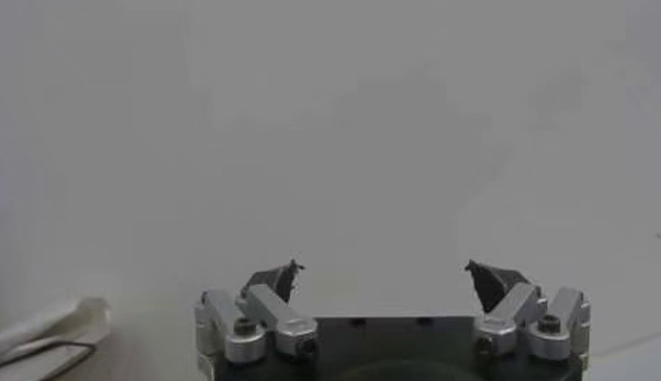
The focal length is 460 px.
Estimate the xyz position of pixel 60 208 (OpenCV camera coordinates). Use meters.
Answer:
(-0.370, 0.023, 0.657)

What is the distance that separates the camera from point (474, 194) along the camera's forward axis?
616 millimetres

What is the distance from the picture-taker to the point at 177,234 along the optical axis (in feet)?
2.134

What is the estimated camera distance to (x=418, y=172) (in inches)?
24.30

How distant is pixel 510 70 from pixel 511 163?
0.123m

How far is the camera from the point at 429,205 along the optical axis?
2.041ft

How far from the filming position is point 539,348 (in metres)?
0.153

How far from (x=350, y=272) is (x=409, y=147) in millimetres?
189

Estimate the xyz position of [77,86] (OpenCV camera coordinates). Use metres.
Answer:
(-0.338, -0.140, 0.629)

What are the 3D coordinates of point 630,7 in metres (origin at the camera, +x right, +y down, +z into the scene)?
(0.396, -0.240, 0.566)

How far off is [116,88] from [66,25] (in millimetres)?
105

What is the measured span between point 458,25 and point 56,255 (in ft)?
2.082

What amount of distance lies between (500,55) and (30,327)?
0.699 m

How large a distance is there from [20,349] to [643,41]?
0.888m

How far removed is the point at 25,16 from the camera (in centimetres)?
62.0

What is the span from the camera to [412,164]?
0.616 meters

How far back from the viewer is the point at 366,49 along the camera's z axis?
0.598 m

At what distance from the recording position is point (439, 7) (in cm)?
58.5

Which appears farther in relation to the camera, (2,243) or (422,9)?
(2,243)

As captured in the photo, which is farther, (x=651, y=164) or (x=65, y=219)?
(x=65, y=219)

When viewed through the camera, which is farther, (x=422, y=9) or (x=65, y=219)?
(x=65, y=219)
